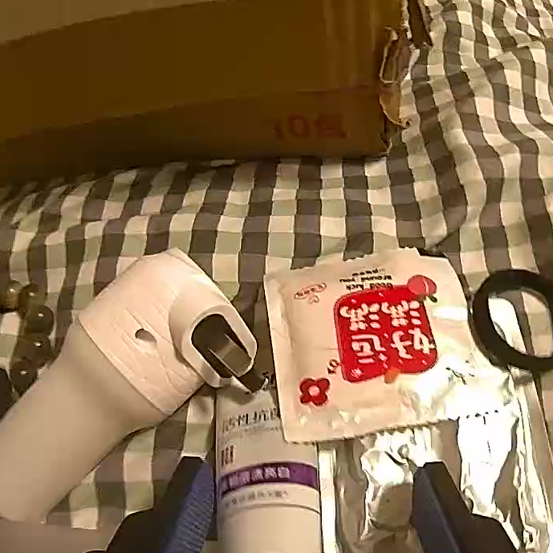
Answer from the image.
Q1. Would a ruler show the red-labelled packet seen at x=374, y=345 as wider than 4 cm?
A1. Yes.

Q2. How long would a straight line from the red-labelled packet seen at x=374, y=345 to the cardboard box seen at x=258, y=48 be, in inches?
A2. Around 4.2 in.

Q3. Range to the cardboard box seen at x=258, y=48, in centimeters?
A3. Around 14.5 cm.

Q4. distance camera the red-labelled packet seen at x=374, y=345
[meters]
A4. Around 0.149 m.

